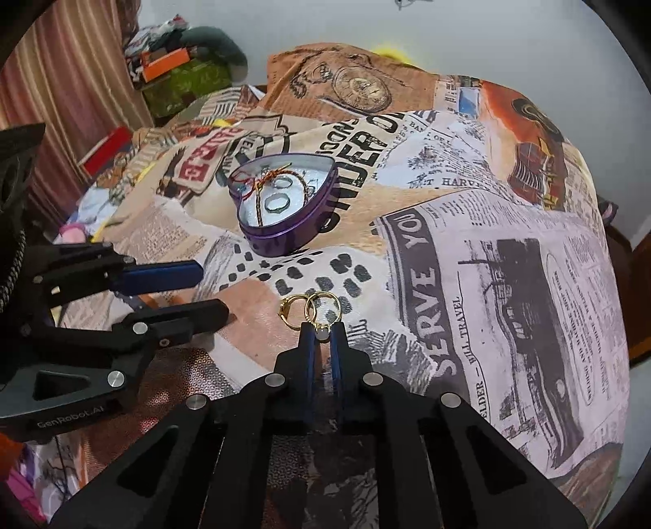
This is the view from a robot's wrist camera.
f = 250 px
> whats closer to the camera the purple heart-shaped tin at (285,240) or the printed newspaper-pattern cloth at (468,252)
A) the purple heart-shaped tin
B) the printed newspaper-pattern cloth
B
